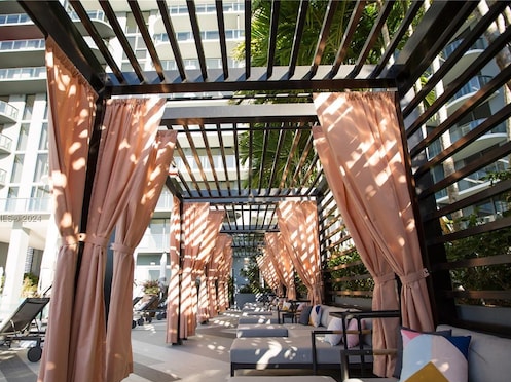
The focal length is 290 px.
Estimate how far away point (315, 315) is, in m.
4.797
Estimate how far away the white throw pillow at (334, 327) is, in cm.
326.8
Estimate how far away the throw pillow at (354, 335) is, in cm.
307.6
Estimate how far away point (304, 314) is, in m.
5.242
